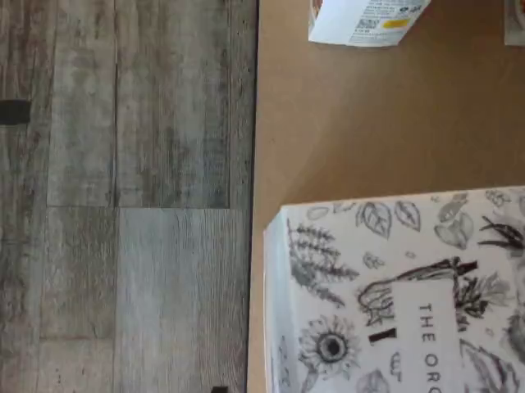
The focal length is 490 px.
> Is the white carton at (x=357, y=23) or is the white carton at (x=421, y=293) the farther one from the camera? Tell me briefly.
It's the white carton at (x=357, y=23).
